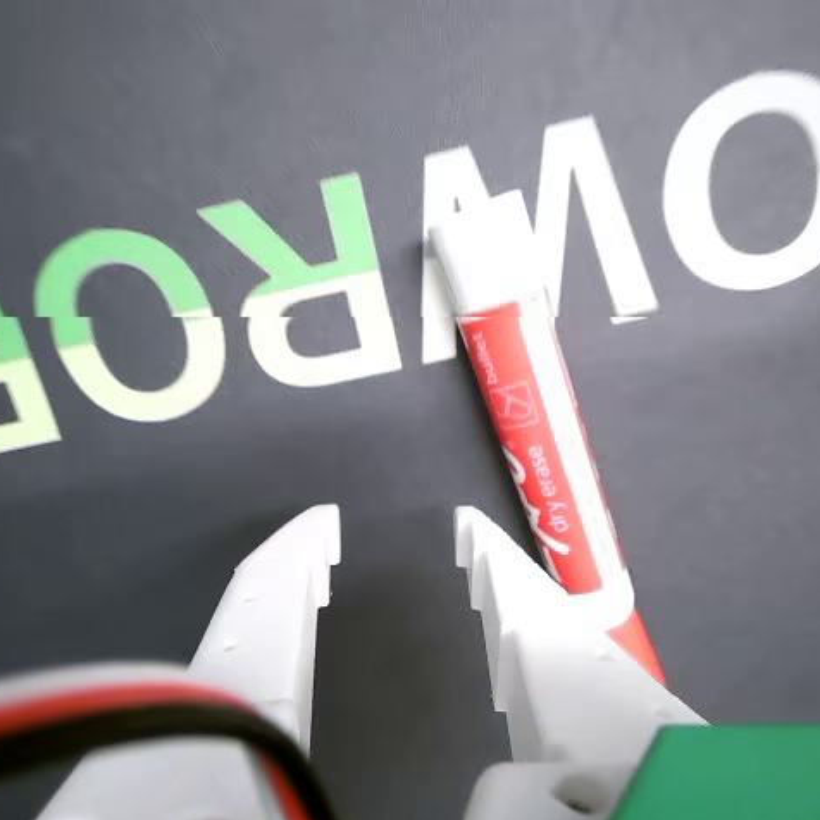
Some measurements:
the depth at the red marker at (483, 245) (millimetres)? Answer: 87 mm.
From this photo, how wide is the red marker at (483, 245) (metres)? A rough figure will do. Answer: 0.02 m.
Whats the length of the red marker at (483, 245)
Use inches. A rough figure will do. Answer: 4 in.
